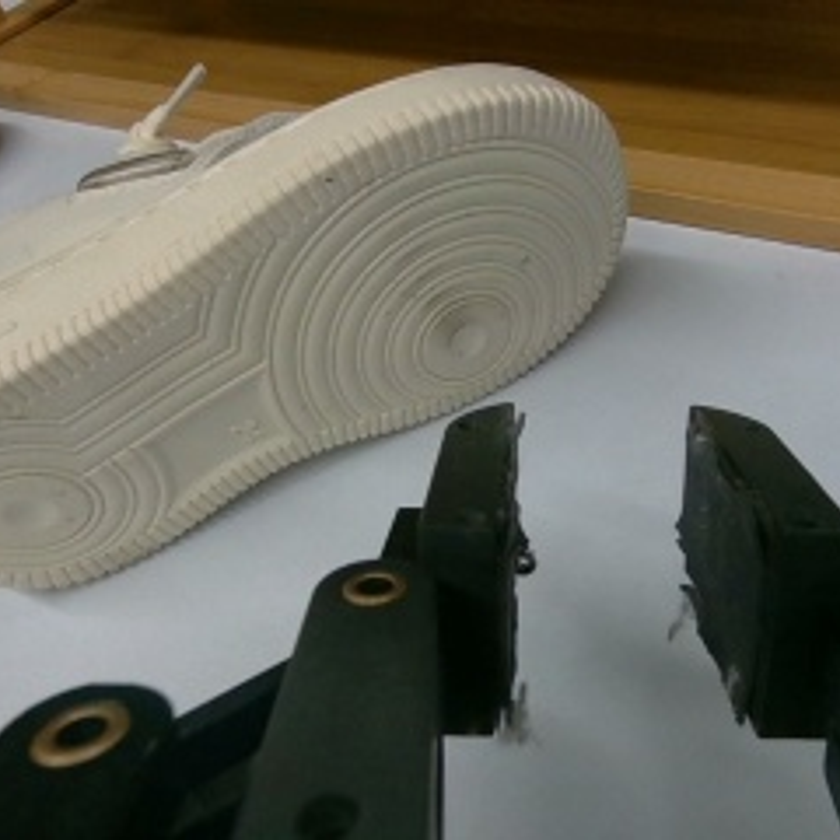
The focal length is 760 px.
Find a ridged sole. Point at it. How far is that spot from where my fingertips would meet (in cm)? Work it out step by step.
Where the fingertips would meet: pixel (594, 463), depth ~ 11.2 cm
Ridged sole: pixel (250, 316), depth ~ 13.9 cm
Forward = object depth - fingertip depth = 13.9 - 11.2 = 2.7 cm
Right of the fingertips ~ -6.1 cm
Down from the fingertips ~ -2.5 cm
Straight-line distance = sqrt(forward**2 + right**2 + down**2) = sqrt(2.7**2 + (-6.1)**2 + (-2.5)**2) = 7.1 cm
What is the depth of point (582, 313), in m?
0.184
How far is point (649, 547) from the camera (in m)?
0.155
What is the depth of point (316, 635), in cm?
6.5
